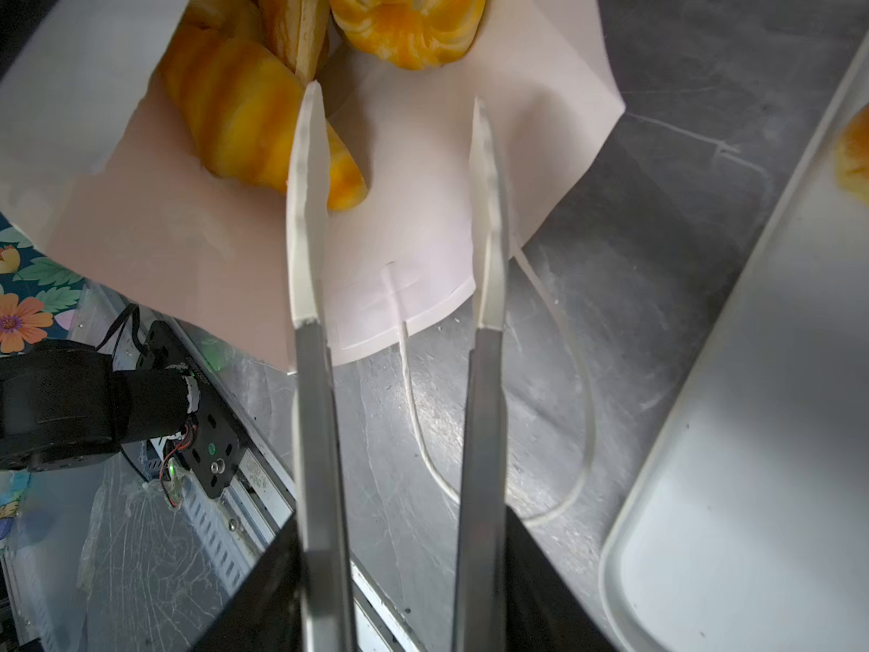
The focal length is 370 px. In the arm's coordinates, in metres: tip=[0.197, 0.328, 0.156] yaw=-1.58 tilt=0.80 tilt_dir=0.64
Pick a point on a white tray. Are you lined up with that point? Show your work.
White tray: at (751, 555)
Spot straight below the gripper: (396, 524)
Error right in the image ~ 0.093 m
Error up in the image ~ -0.040 m
Image right, in the arm's axes = (cos(yaw), sin(yaw)) = (cos(-1.58), sin(-1.58)) = (-0.009, -1.000)
Image up, in the arm's axes = (-sin(yaw), cos(yaw)) = (1.000, -0.009)
Move = error right * image right + error up * image up = 0.093 * (-0.009, -1.000) + (-0.040) * (1.000, -0.009) = (-0.041, -0.093) m
Target = tip + move = (0.197, 0.328) + (-0.041, -0.093) = (0.156, 0.235) m
Distance to move = sqrt((-0.041)**2 + (-0.093)**2) = 0.102 m
Lined up (within 0.02 m)? 0.102 >= 0.02, so no
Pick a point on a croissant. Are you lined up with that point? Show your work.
Croissant: at (417, 35)
Spot straight below the gripper: (396, 524)
Error right in the image ~ -0.016 m, ignoring height (the point only appears right of the landing spot because of the viewpoint)
Error up in the image ~ 0.176 m
Image right, in the arm's axes = (cos(yaw), sin(yaw)) = (cos(-1.58), sin(-1.58)) = (-0.009, -1.000)
Image up, in the arm's axes = (-sin(yaw), cos(yaw)) = (1.000, -0.009)
Move = error right * image right + error up * image up = -0.016 * (-0.009, -1.000) + 0.176 * (1.000, -0.009) = (0.176, 0.014) m
Target = tip + move = (0.197, 0.328) + (0.176, 0.014) = (0.373, 0.342) m
Distance to move = sqrt(0.176**2 + 0.014**2) = 0.177 m
Lined up (within 0.02 m)? 0.177 >= 0.02, so no
